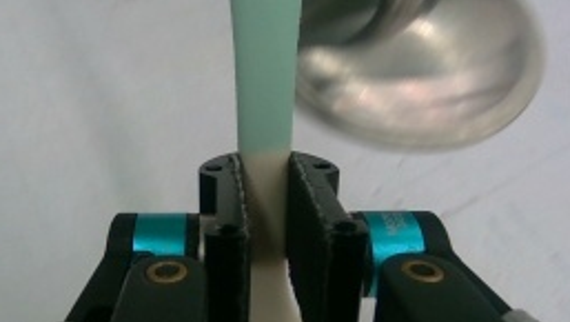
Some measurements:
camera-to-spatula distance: 9.7 cm
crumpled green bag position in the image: Not found
